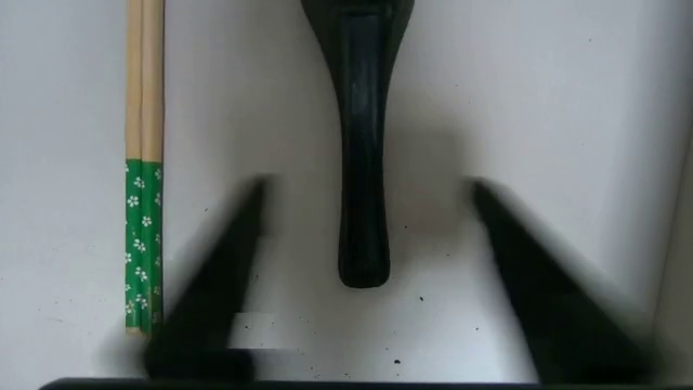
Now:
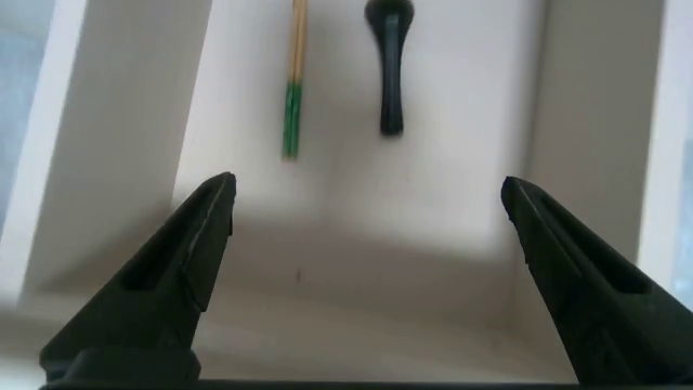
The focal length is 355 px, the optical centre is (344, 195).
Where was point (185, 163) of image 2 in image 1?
out of view
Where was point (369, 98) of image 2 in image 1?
[314, 175]
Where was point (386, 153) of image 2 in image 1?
[351, 292]
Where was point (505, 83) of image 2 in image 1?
[611, 142]
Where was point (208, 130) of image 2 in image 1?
out of view
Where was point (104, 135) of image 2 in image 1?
out of view
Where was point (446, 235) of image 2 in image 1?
out of view
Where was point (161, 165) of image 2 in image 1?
out of view
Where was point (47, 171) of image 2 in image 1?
out of view
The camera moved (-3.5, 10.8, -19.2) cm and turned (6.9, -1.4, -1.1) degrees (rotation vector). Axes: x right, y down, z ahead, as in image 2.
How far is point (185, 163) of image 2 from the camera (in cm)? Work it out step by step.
Same point in image 1: out of view, so can't triangulate
Estimated depth ≈ 34.4 cm
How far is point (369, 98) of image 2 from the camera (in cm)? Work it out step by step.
Same point in image 1: (314, 175)
Lens distortion: small
Without the rotation = (314, 175) rotated by (-6.9, 1.4, 1.1) degrees = (323, 217)
Disparity in y = 217 - 98 = 119 px
Pixels from centre = 217 - 195 = 22 px
Depth = (focal length · move down - pixels from centre · move ahead) / disparity = (355 · 10.8 - 22 · (-19.2)) / 119 = (3834 - (-422.4)) / 119 = 4256.4 / 119 = 35.8 cm
